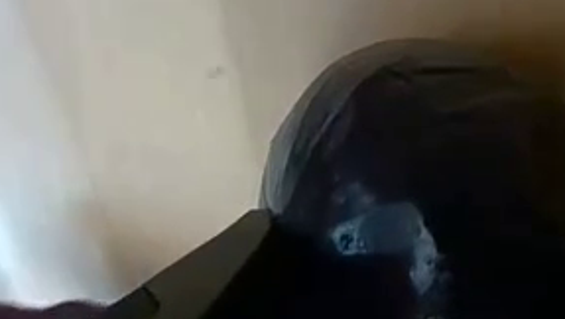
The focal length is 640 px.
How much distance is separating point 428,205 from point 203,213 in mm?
94

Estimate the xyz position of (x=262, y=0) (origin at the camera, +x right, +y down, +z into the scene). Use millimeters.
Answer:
(-4, -31, 126)

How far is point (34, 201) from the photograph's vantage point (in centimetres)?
18.3

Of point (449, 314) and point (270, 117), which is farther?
point (270, 117)

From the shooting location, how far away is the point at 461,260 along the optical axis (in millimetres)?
75

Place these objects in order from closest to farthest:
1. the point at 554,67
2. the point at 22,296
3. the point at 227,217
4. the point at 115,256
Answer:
1. the point at 554,67
2. the point at 227,217
3. the point at 115,256
4. the point at 22,296

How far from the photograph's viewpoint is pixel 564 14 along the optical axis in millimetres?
107

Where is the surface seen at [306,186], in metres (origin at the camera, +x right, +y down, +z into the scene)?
(0.004, 0.004, 0.089)

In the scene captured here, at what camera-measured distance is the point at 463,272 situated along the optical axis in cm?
7.5

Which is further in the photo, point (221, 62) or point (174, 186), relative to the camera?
point (174, 186)

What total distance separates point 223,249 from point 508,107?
43 mm

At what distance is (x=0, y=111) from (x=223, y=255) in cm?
10.4

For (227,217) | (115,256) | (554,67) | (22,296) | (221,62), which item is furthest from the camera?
(22,296)

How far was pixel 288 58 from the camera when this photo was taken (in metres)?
0.131

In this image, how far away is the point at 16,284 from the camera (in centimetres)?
20.8

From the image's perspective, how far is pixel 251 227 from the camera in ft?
0.320

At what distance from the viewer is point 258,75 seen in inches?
5.33

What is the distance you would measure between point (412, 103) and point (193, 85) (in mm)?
70

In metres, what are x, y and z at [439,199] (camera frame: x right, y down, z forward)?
(0.019, 0.005, 0.077)

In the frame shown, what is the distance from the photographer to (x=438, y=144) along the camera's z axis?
3.12 inches

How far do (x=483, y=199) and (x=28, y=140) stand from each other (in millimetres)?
129
